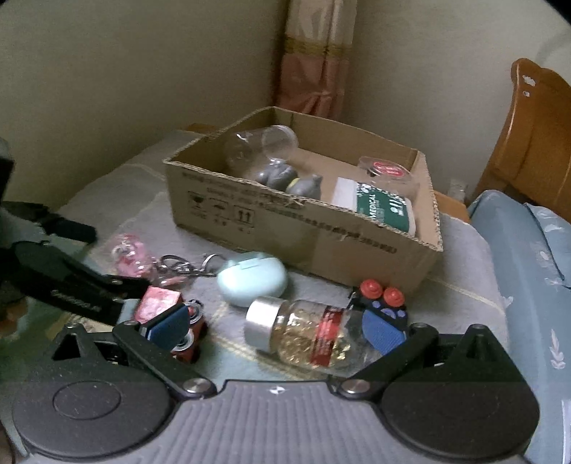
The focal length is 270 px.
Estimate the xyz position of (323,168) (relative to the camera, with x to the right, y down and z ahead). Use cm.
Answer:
(5.6, -9.3, 38.4)

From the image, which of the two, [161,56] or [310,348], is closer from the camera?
[310,348]

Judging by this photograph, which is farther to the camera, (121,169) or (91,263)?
(121,169)

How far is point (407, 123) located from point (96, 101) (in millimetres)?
1125

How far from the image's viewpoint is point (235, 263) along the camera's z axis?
0.219m

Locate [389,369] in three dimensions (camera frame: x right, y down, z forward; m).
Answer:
(0.028, 0.037, 0.061)

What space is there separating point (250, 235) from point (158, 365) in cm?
17.9

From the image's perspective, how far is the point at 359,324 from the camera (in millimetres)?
155

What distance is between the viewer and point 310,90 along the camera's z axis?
820mm

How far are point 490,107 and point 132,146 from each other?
4.164 ft

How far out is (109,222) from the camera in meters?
0.260

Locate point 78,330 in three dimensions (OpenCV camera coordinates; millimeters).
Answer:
(-72, 34, 69)

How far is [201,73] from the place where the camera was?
51.9 cm

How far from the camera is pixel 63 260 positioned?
0.444 feet

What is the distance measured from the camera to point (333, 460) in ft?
0.108

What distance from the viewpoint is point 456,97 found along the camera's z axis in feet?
2.811

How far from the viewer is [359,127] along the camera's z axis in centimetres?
112.0

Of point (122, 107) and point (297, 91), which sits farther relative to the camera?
point (297, 91)

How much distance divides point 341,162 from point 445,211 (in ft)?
0.620

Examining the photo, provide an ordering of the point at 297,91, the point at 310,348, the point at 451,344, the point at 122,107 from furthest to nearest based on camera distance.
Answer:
the point at 297,91, the point at 122,107, the point at 310,348, the point at 451,344

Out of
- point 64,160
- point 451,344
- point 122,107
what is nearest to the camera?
point 451,344

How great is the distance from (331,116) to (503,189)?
2.488ft

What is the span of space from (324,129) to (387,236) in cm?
26.3
